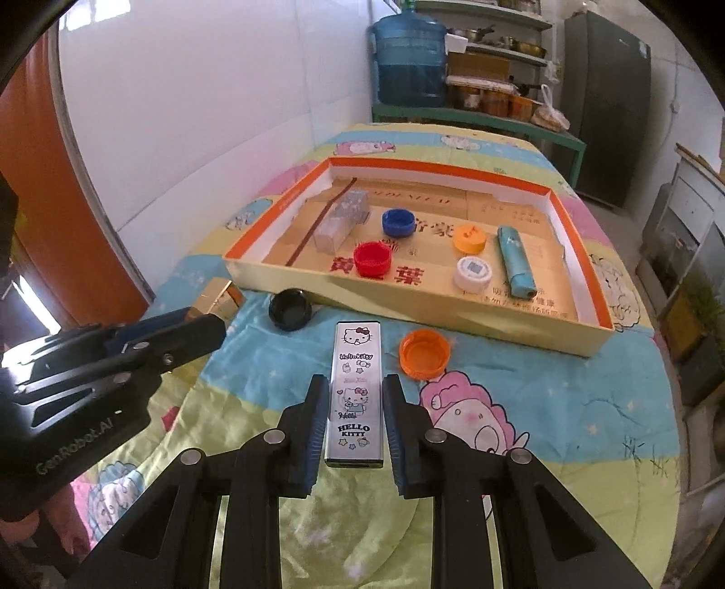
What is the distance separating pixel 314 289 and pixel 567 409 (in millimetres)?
191

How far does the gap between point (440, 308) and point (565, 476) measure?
5.30 inches

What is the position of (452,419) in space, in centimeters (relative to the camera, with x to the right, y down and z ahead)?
(5.3, 6.1, 14.2)

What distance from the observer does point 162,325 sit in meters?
0.12

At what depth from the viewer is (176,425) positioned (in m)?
0.15

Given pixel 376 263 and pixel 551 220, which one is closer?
pixel 376 263

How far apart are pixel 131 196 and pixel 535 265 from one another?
1.269 ft

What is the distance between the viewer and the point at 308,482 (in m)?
0.07

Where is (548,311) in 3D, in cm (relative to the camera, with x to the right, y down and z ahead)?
(15.0, 0.1, 18.2)

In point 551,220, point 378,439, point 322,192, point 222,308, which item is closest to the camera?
point 378,439

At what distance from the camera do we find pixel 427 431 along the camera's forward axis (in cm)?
8.0

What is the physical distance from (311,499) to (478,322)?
5.64 inches

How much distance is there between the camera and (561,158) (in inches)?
58.04

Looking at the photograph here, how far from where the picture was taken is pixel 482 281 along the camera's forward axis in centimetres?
19.1

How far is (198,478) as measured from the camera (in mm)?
56

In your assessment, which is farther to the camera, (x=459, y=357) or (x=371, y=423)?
(x=459, y=357)

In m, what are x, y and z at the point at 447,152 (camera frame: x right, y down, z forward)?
(0.162, -0.284, 0.428)

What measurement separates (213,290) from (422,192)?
267 millimetres

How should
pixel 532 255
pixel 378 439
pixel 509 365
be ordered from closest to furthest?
pixel 378 439
pixel 509 365
pixel 532 255

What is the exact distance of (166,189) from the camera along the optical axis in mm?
227

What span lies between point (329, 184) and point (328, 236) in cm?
15.4

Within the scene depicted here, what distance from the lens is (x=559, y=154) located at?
1490 millimetres
